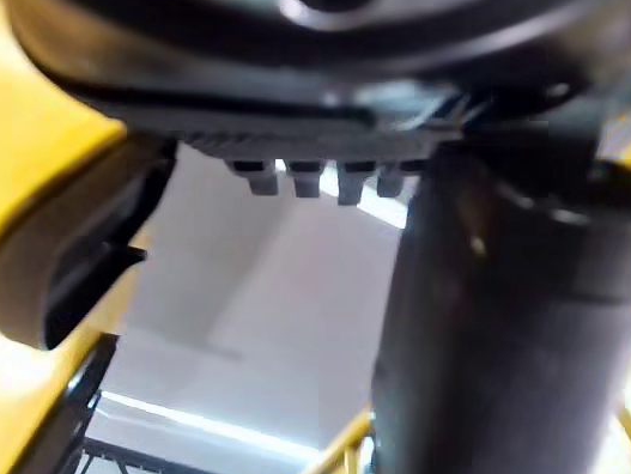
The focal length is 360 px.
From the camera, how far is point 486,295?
0.050 metres

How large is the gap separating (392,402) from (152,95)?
66 millimetres

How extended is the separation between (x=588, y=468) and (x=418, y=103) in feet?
0.190

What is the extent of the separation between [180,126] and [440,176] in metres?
0.042

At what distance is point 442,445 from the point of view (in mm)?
57

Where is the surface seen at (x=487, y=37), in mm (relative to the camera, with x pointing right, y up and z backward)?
(20, 23, -41)

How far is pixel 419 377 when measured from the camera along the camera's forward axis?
0.061m

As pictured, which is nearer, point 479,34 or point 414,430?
point 479,34

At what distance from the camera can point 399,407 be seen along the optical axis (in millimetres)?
66

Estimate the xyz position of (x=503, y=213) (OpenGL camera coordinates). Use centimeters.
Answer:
(2.5, 0.3, -4.6)

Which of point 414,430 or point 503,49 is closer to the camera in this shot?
point 503,49

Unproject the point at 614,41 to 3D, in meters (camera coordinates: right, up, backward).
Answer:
(0.036, 0.023, -0.040)

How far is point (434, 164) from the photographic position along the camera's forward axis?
6.0 cm

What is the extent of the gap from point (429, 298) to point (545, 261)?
0.060 ft

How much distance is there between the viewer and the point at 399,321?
66mm

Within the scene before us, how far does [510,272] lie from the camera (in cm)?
4.7

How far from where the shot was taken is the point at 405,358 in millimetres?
64

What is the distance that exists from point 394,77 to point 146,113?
3.7cm

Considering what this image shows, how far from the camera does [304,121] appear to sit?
54mm
